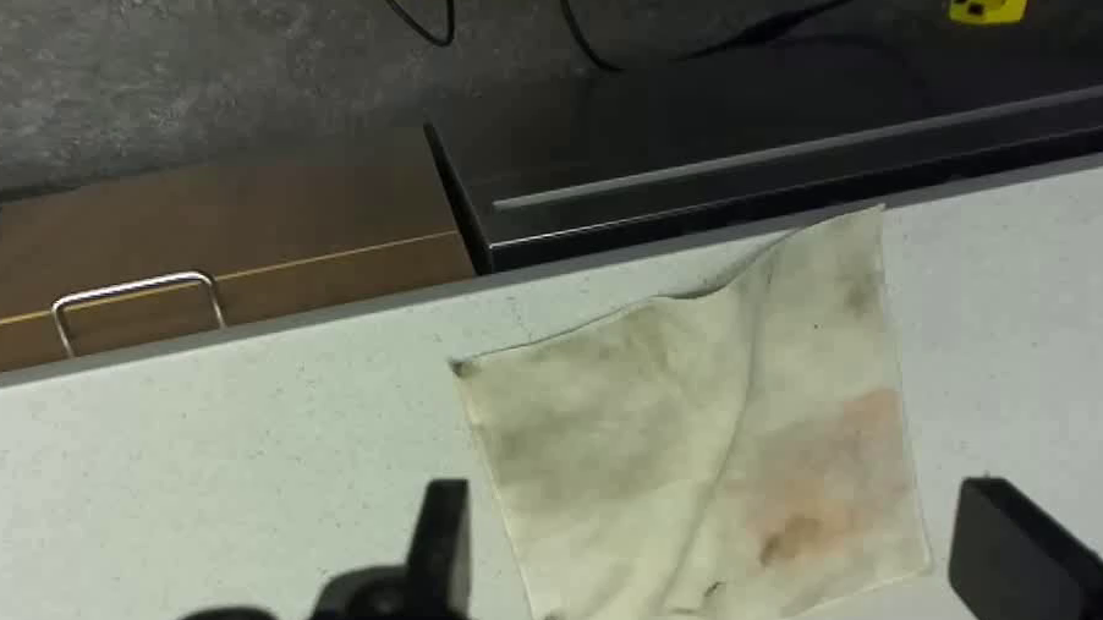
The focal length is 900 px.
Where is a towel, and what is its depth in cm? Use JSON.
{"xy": [691, 426], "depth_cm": 58.1}
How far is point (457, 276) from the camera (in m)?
0.604
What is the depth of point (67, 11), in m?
1.231
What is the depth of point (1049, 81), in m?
0.749
